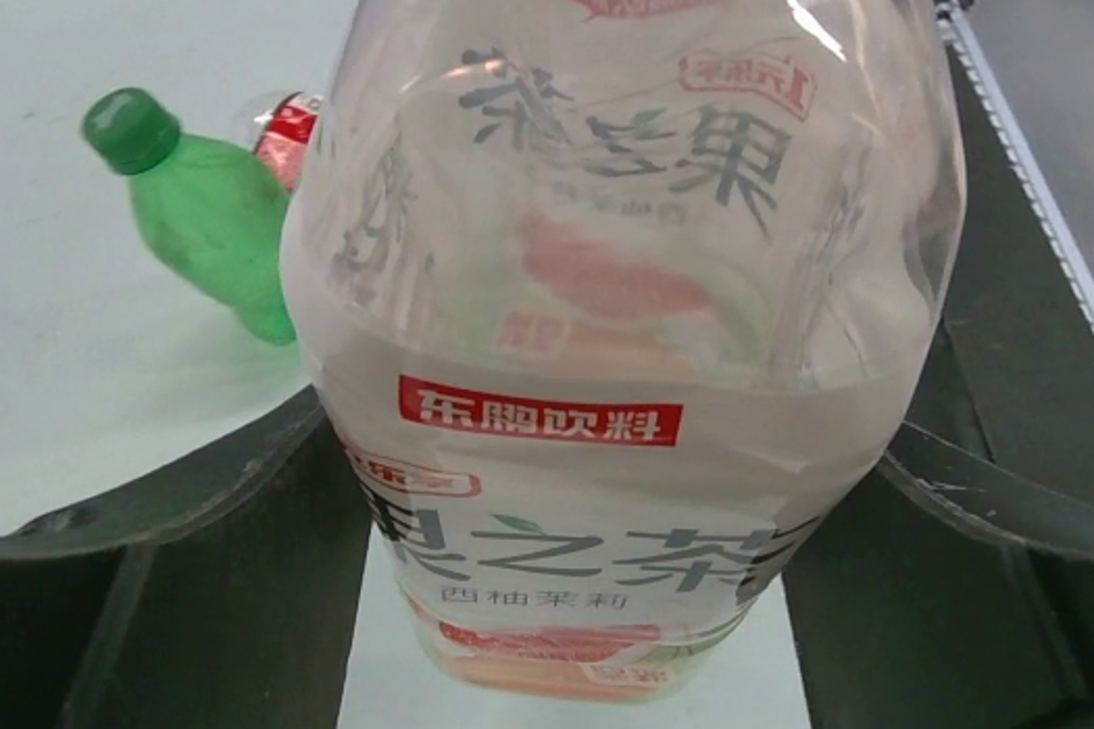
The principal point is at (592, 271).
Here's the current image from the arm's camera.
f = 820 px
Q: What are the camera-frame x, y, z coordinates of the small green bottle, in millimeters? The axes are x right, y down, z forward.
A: -160, -28, 337
